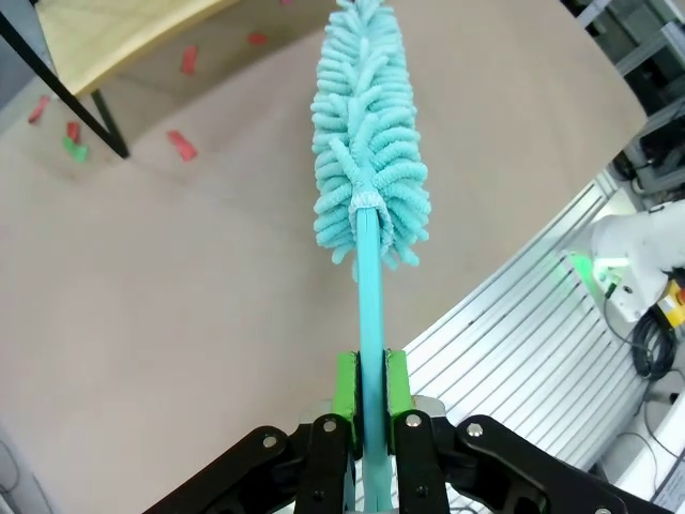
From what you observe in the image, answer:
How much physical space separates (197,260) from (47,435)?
0.33 meters

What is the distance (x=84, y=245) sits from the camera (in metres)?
0.41

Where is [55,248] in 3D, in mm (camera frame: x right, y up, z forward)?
(-380, 20, 404)

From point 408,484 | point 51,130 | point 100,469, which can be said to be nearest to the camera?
point 408,484

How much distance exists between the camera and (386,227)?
17.3 centimetres

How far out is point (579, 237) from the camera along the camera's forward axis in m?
0.66

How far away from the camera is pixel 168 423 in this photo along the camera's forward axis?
40.2cm

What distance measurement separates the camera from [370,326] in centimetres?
14.8

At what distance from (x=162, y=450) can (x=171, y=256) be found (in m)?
0.24

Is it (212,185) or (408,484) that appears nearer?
(408,484)

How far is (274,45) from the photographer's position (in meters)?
0.47

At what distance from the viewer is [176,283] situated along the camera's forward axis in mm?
423

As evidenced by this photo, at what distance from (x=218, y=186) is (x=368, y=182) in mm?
324

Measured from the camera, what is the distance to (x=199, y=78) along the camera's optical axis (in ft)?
1.49

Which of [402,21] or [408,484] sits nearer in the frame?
[408,484]

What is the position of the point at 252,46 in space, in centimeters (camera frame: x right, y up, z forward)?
(-13.2, 30.0, 46.9)

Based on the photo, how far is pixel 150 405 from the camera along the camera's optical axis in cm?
40.2

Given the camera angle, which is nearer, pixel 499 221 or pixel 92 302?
pixel 92 302

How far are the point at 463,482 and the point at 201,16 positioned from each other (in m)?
0.41

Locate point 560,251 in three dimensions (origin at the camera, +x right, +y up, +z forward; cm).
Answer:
(39.6, 2.4, 65.1)

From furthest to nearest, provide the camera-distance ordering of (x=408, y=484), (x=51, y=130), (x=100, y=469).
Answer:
(x=51, y=130) → (x=100, y=469) → (x=408, y=484)

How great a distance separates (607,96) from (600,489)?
72.4 cm

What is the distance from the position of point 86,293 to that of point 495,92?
24.45 inches
